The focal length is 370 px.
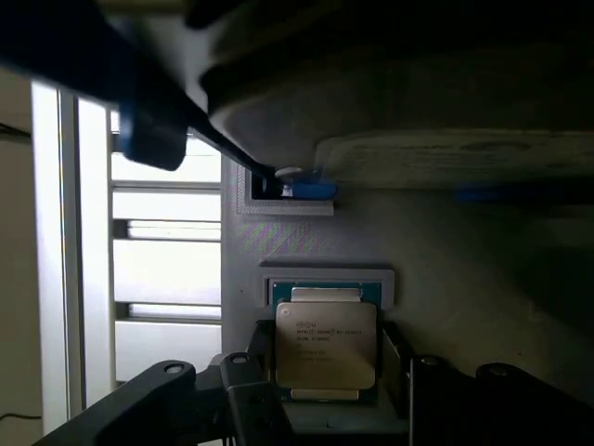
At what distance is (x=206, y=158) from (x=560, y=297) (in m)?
0.168

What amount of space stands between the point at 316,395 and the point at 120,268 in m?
0.106

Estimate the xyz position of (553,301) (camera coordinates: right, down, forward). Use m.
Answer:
(0.112, 0.032, 0.158)

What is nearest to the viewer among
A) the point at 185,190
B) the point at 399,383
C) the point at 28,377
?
the point at 399,383

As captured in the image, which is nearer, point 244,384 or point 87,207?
point 244,384

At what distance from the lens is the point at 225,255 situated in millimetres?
161

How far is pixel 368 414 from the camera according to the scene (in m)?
0.154

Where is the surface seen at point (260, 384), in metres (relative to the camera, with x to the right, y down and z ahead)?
(-0.009, 0.039, 0.090)

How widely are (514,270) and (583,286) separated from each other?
0.030 m

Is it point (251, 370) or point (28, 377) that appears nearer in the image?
point (251, 370)

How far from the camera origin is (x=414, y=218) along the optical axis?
0.158 m

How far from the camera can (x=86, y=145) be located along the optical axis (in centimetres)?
16.7

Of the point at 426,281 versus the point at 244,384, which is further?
the point at 426,281

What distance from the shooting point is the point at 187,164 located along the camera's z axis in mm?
166

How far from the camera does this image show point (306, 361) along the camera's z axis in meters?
0.143

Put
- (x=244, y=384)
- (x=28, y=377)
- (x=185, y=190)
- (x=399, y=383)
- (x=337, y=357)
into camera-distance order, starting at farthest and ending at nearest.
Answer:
(x=28, y=377) → (x=185, y=190) → (x=337, y=357) → (x=399, y=383) → (x=244, y=384)

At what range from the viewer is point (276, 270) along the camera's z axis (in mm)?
152

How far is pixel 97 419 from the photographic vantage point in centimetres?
7.6

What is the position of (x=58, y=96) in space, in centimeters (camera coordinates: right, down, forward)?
(-10.7, -5.9, 16.3)

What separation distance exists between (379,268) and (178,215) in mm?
94

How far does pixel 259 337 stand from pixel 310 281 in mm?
32

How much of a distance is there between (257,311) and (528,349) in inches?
4.77

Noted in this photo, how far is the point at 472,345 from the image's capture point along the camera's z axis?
0.528 feet
